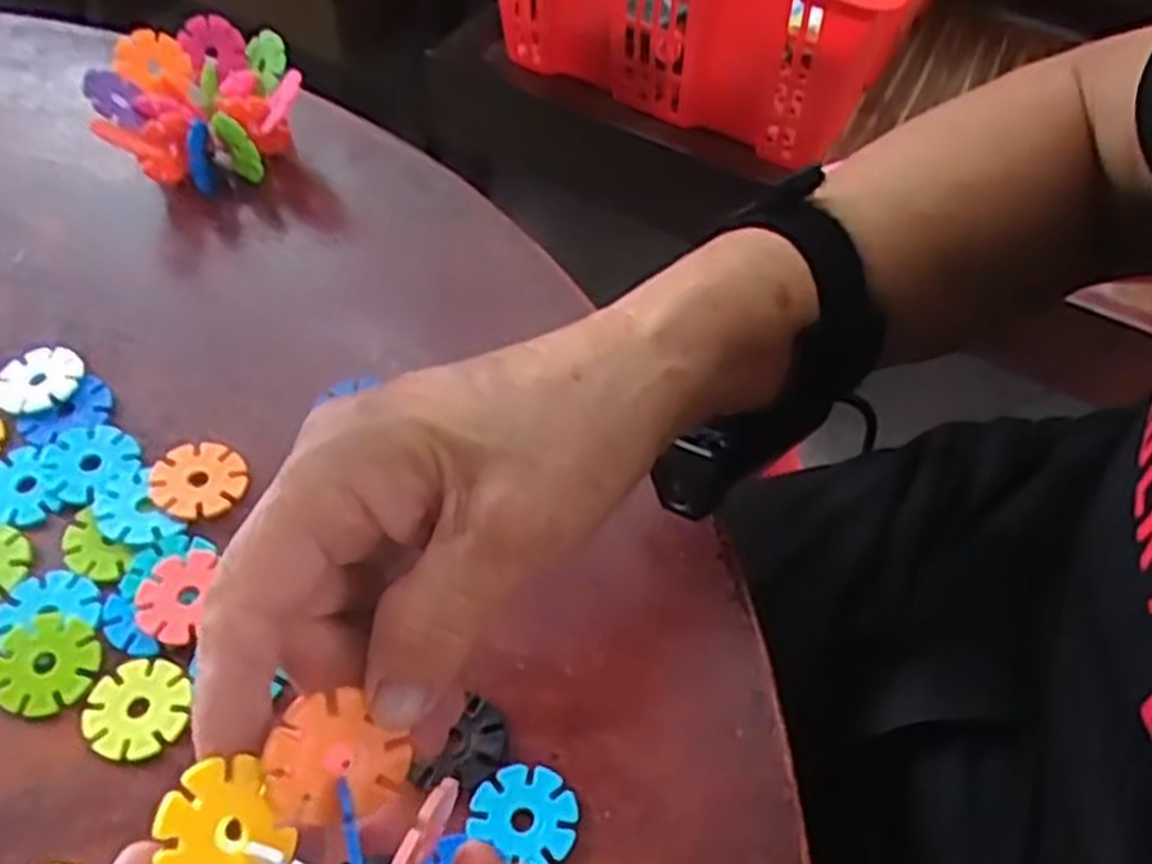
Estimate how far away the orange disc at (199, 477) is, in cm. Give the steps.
Edge pixels: (148, 480), (250, 480)
Actual span ≈ 3.6 cm
Span in pixels = 250 - 148 = 102 px
Focal length ≈ 980 px
Distance = focal length · actual span / span in pixels = 980 · 3.6 / 102 = 34.6 cm
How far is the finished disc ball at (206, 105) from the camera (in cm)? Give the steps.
Edge pixels: (82, 87), (301, 87)
Actual span ≈ 9.6 cm
Span in pixels = 301 - 82 = 219 px
Distance = focal length · actual span / span in pixels = 980 · 9.6 / 219 = 43.0 cm
